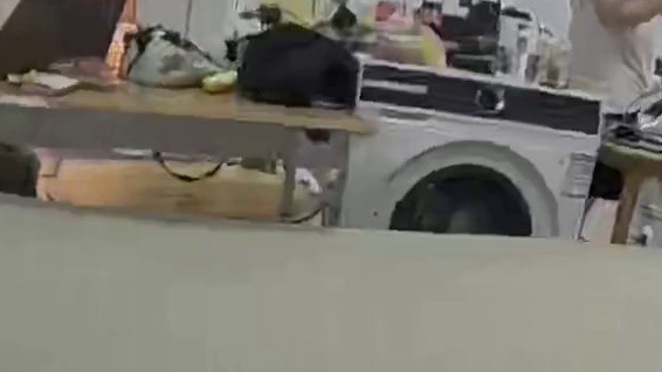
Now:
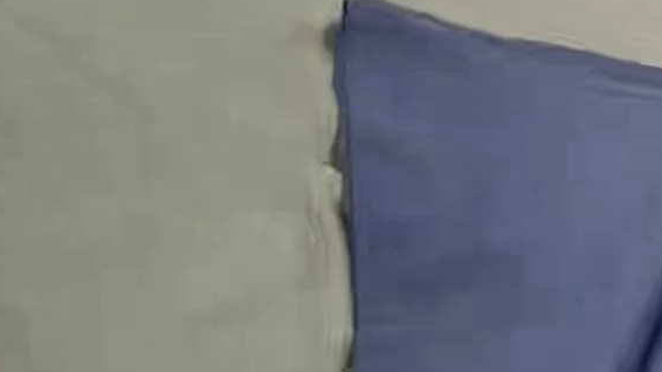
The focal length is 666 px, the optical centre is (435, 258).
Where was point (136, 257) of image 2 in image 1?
out of view
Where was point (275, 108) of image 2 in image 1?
out of view
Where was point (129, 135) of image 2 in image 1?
out of view
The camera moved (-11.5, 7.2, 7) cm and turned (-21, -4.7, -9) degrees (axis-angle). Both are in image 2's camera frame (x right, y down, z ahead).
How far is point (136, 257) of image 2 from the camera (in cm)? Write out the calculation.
Match in image 1: out of view, so can't triangulate
Estimated depth ~ 22.6 cm
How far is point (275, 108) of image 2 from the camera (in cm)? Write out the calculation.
Match in image 1: out of view, so can't triangulate
Estimated depth ~ 32.6 cm
